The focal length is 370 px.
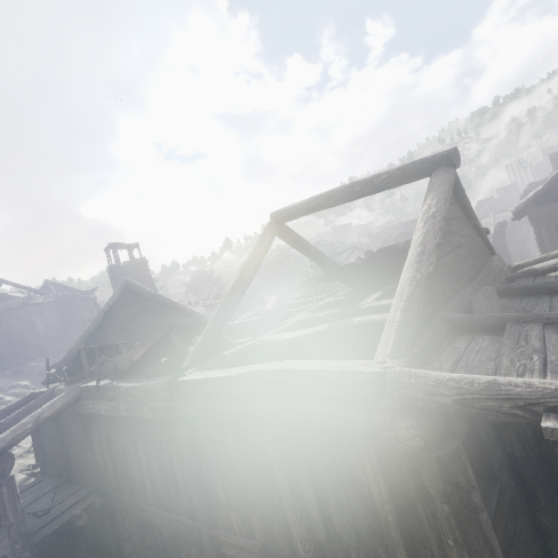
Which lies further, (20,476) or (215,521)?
(20,476)

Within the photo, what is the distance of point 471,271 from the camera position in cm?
844

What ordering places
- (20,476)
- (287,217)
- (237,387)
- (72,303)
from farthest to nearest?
1. (72,303)
2. (20,476)
3. (287,217)
4. (237,387)

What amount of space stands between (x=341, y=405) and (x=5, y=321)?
3674cm

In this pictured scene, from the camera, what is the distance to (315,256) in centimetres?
1224

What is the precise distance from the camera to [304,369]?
510cm

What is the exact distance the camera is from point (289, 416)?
530cm

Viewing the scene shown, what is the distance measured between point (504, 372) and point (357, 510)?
2606 mm

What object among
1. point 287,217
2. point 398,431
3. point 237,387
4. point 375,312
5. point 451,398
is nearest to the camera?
point 451,398

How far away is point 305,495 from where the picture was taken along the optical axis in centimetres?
535

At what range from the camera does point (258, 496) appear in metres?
6.08

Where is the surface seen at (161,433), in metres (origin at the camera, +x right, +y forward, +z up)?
(-2.54, 7.74, -3.35)

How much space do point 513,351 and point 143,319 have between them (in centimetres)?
1557

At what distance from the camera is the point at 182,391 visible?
276 inches

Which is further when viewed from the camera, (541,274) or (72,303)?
(72,303)

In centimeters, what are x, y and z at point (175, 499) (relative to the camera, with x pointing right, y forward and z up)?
(-223, 770, -471)

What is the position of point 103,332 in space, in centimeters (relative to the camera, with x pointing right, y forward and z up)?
(-768, 1548, -234)

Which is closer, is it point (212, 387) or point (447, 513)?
point (447, 513)

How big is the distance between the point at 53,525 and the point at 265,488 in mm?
7134

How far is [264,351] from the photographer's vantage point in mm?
8605

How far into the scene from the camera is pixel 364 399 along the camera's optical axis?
4.55m

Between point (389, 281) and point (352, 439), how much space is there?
938cm

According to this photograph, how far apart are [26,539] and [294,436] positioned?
8.04 metres
